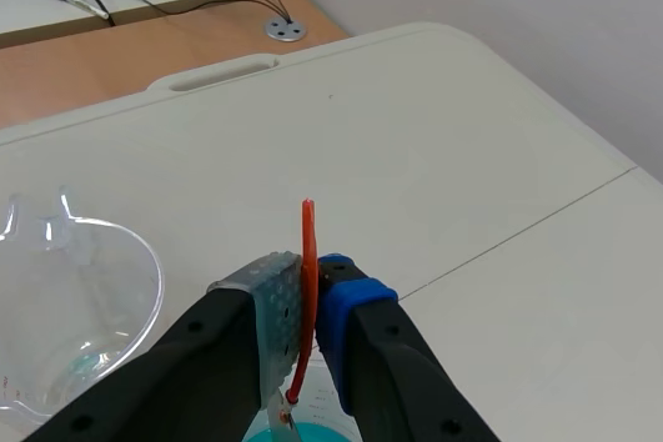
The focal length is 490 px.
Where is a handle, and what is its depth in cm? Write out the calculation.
Location: (189, 80)
Edges: (151, 89), (277, 58)
Apparent size = sqrt((277 - 151)^2 + (89 - 58)^2) = 130 px
True size: about 12.3 cm
Distance = focal length * true size / apparent size = 490 * 12.3 / 130 = 46.4 cm
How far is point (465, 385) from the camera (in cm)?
29.7
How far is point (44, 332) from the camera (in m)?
0.263
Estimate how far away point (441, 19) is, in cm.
70.6
